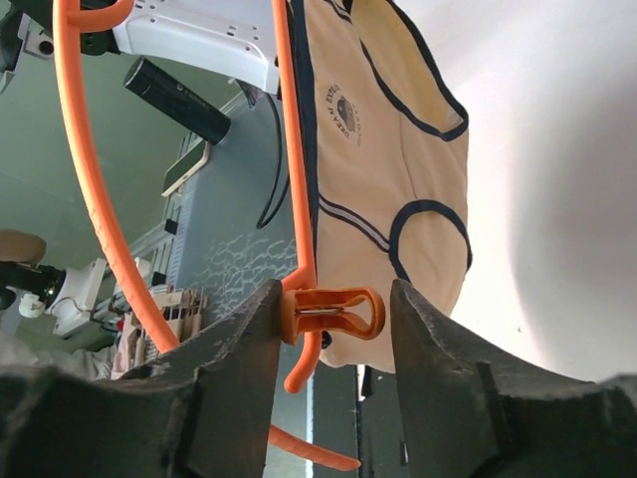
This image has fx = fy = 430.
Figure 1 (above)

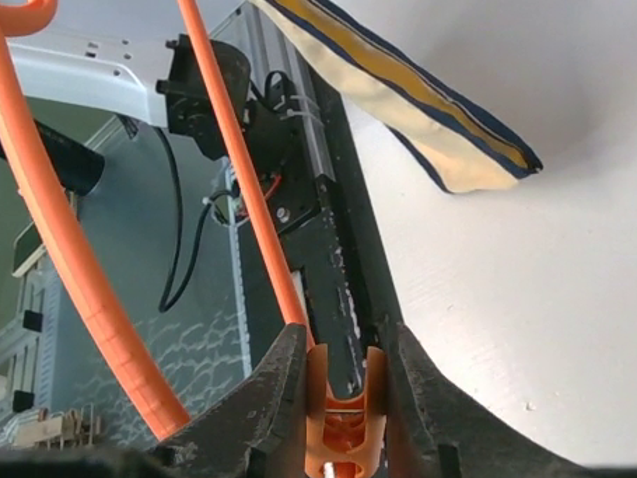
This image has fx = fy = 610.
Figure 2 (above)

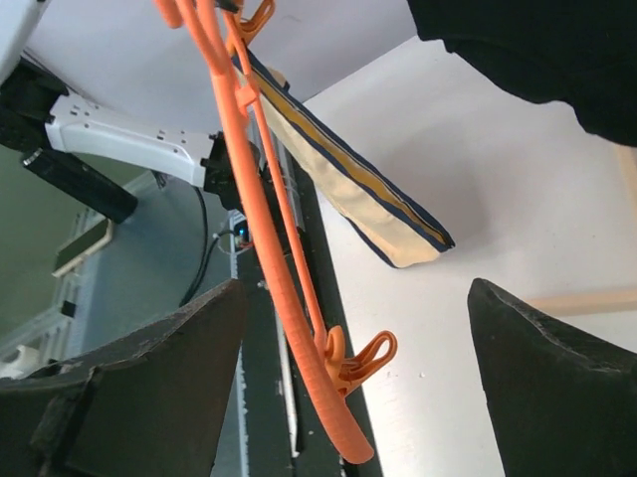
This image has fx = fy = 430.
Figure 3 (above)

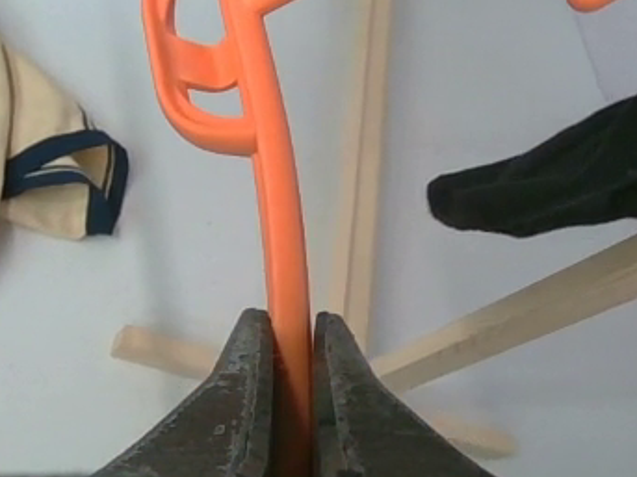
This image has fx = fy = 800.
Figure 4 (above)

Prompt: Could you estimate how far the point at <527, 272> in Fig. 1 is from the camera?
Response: Depth: 36.1 centimeters.

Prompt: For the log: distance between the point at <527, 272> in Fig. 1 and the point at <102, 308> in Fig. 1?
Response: The distance is about 87.8 centimeters.

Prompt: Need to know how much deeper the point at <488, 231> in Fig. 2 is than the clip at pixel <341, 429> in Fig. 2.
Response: Around 31.4 centimeters deeper.

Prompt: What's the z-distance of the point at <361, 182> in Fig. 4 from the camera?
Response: It's roughly 57.2 centimeters from the lens.

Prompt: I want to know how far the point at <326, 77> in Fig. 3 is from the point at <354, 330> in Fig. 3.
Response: Roughly 57.2 centimeters.

